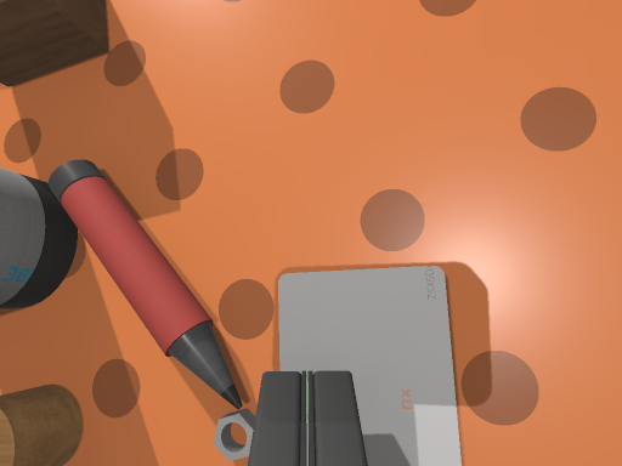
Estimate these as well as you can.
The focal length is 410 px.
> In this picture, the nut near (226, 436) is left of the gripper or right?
Left, that's it.
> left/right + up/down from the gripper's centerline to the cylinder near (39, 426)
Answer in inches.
Just 3.5 in to the left and 0.7 in down.
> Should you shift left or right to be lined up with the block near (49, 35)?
Left, that's it.
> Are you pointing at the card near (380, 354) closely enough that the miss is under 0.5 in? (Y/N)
N
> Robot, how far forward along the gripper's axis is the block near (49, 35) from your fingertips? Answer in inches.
Still 2.9 in.
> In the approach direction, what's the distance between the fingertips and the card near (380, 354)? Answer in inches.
0.3 in in the pointing direction.
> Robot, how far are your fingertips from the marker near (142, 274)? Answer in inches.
About 2.6 in from the marker near (142, 274).
